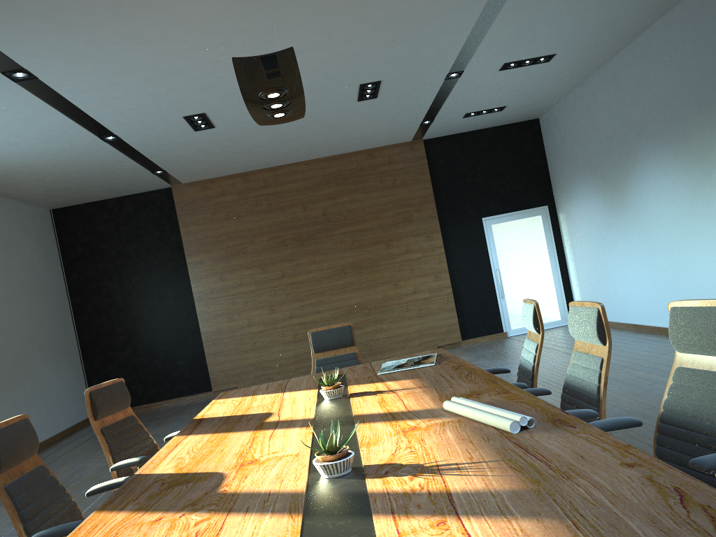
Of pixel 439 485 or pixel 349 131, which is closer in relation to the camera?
pixel 439 485

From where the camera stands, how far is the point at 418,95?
26.7 feet

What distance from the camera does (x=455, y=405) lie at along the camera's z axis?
2.64m

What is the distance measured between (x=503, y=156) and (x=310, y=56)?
5777 millimetres

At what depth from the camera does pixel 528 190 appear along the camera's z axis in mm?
11013

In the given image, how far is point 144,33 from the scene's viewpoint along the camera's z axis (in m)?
4.93

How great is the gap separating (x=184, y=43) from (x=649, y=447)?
477 centimetres

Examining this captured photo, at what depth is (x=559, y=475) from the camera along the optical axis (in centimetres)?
171

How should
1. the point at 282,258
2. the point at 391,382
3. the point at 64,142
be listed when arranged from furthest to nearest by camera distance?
the point at 282,258, the point at 64,142, the point at 391,382

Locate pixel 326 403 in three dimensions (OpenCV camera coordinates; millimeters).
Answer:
(-177, 605, 3516)

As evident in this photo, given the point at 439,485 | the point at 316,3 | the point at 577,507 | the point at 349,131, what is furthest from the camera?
the point at 349,131

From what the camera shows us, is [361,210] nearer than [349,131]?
No

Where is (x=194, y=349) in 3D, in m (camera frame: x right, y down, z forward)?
(-2.84, 0.92, 10.77)

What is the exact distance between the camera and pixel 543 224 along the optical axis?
434 inches

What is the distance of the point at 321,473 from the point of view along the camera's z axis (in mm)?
2125

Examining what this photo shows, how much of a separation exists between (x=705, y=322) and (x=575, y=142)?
26.8 feet

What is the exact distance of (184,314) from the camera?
1076cm

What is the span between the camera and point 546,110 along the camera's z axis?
1054cm

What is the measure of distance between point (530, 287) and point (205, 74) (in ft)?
23.2

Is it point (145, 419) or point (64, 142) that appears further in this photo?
point (145, 419)

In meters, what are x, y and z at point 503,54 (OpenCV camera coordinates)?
(1.68, -2.81, 7.15)

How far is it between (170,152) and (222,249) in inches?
96.1

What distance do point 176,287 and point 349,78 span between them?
5.38m
